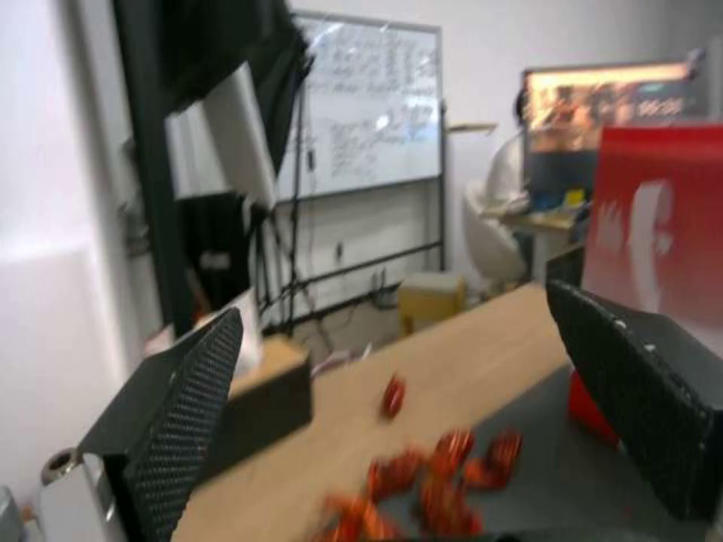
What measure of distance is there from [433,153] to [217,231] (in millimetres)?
1766

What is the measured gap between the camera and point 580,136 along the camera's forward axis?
4.518 ft

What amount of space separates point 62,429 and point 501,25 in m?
3.60

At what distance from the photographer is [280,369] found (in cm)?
49.6

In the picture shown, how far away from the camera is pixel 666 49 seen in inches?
171.64

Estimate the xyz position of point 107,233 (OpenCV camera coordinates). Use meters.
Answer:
(-0.343, -0.041, 0.496)

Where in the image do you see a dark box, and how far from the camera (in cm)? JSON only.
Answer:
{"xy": [264, 400], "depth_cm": 48.1}

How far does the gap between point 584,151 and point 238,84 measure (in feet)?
4.10

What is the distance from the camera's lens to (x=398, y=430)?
0.51 metres

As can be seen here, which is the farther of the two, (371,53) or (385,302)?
(385,302)

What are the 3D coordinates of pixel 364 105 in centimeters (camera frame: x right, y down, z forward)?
(3.7, -88.5, 256.7)

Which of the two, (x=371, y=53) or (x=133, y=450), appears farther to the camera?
(x=371, y=53)

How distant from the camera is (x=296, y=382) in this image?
0.51 m

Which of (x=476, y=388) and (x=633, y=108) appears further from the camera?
(x=633, y=108)

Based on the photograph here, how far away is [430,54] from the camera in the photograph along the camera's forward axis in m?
2.79

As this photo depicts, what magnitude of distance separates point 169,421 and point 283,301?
2.51m

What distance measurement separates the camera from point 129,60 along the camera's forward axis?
0.54 meters

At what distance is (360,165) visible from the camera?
263.4cm
